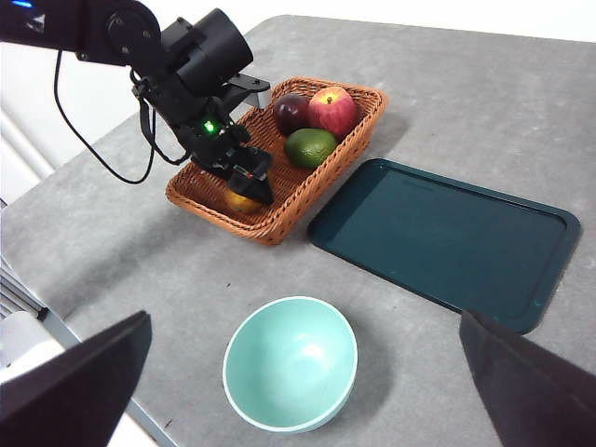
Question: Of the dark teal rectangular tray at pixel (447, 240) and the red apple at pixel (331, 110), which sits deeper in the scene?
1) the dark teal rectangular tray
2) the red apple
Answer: 2

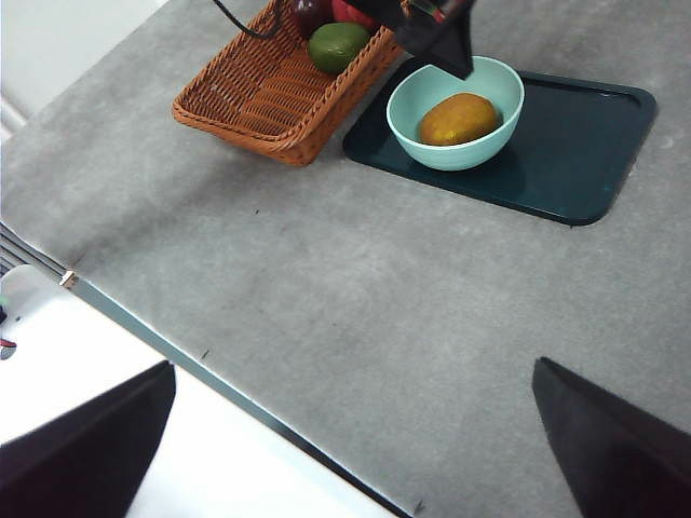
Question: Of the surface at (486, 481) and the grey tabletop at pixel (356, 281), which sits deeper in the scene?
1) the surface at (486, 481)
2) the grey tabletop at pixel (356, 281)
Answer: 2

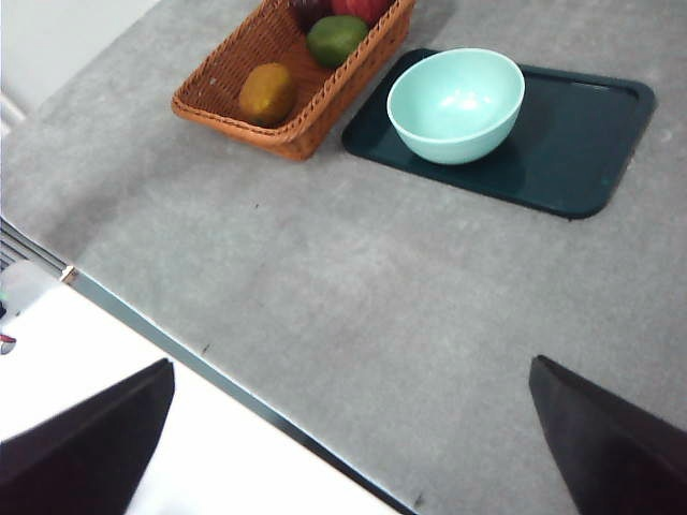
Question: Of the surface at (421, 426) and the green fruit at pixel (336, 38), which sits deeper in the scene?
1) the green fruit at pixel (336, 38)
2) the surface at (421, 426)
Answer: 1

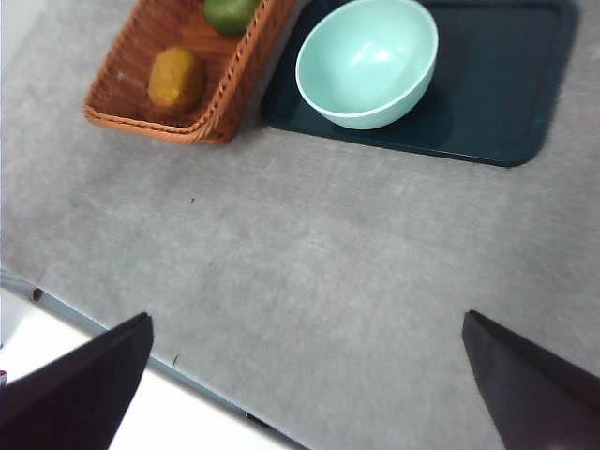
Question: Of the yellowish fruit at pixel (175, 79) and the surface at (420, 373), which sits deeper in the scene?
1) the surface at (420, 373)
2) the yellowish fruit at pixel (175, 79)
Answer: 2

